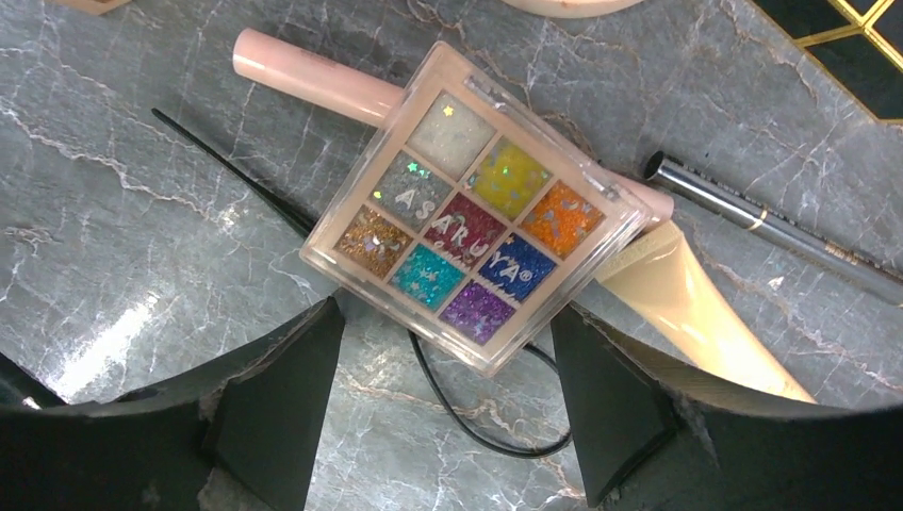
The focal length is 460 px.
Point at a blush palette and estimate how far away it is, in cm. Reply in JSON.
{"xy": [472, 226], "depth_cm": 12.7}
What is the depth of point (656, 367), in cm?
8.8
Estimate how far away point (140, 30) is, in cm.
13.1
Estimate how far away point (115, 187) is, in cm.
14.3
